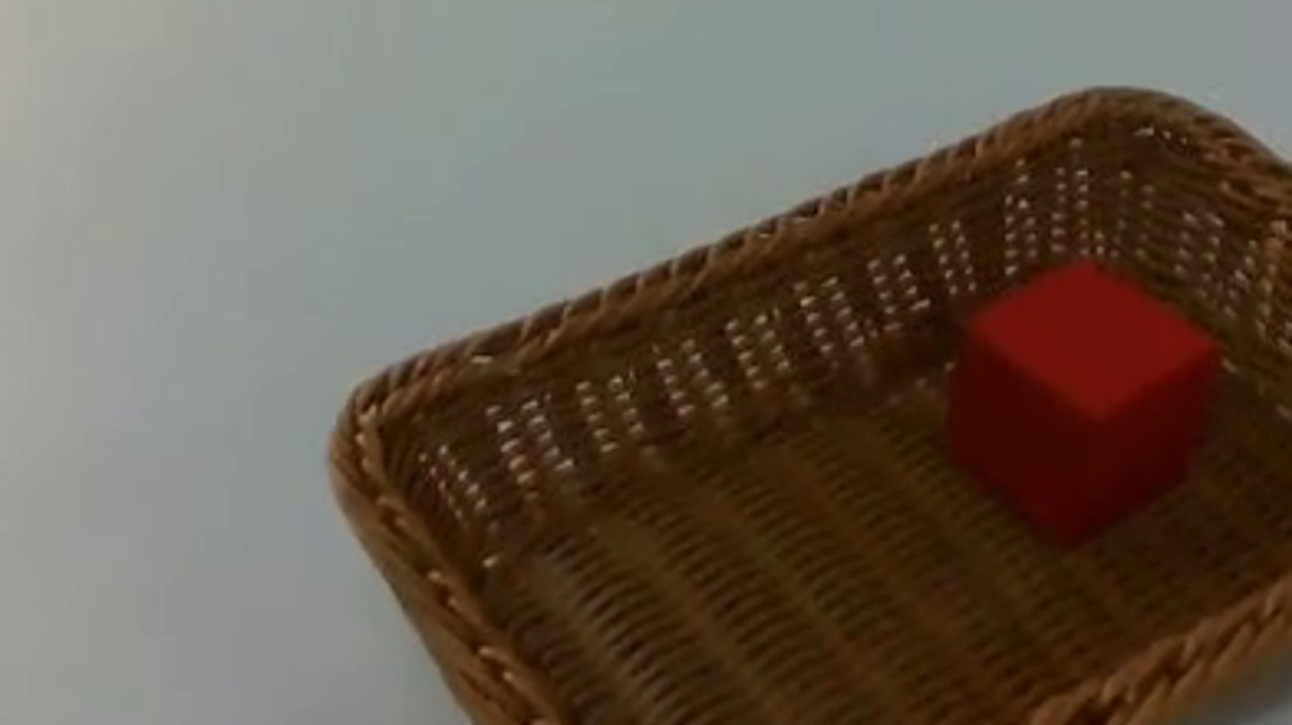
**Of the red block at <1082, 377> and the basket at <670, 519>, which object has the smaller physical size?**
red block

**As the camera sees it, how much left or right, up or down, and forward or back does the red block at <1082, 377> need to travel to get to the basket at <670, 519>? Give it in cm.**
10.6 left, then 3.9 down, then 3.4 forward

